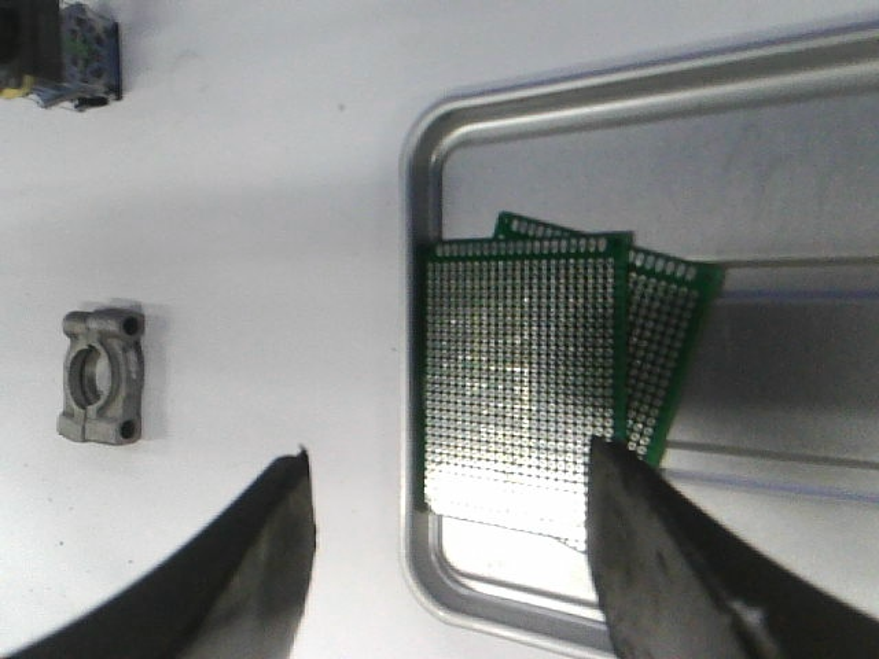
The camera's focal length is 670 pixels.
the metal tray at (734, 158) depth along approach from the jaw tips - 0.065 meters.
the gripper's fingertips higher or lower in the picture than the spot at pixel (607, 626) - Higher.
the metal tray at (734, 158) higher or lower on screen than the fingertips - Higher.
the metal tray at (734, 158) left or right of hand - Right.
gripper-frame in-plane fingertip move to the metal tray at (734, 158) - 0.067 meters to the right and 0.049 meters up.
